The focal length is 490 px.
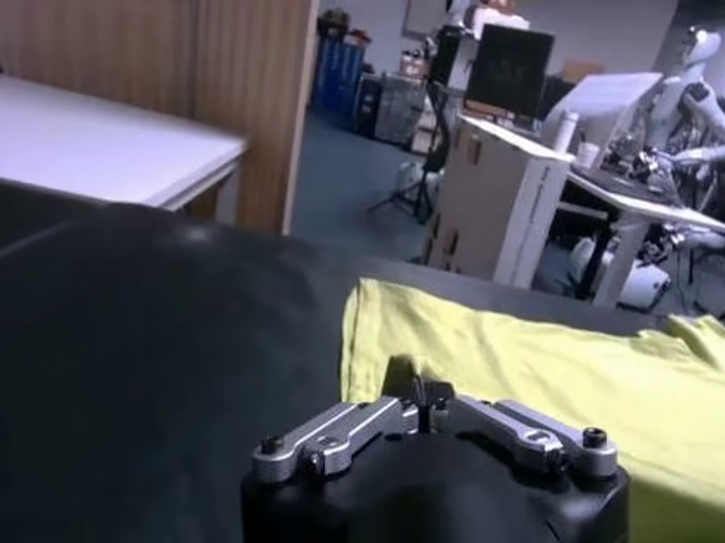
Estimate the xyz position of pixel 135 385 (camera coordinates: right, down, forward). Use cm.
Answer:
(-14.2, 7.2, 31.6)

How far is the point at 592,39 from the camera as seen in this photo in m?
5.025

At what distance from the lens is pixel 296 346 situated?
1.278ft

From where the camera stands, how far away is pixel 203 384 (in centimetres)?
32.9

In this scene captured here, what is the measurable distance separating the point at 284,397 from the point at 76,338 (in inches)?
5.87

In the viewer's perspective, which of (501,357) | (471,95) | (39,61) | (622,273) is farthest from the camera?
(471,95)

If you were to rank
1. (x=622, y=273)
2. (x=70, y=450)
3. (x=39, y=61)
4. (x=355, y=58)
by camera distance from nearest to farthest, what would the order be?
(x=70, y=450) < (x=39, y=61) < (x=622, y=273) < (x=355, y=58)

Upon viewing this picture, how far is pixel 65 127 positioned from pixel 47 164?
0.228m

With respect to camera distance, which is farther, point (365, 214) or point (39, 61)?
point (365, 214)

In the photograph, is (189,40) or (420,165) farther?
(420,165)

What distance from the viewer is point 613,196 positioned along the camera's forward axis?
134.8cm

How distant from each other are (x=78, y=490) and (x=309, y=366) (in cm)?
16.2

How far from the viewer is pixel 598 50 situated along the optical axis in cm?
503.2

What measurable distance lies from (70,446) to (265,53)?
95.2 centimetres

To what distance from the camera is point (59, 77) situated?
1247mm

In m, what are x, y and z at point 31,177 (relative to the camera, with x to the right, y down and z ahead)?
(-0.391, -0.111, 0.604)

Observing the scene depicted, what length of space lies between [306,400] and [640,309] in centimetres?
303.4

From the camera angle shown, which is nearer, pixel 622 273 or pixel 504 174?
pixel 504 174

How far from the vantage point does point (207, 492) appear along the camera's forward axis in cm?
25.7

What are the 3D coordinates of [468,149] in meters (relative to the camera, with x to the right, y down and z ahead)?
(0.347, -0.395, 1.556)

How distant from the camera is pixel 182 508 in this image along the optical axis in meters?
0.247

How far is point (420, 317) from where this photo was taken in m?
0.459

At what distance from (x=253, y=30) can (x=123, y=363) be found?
93.2 centimetres
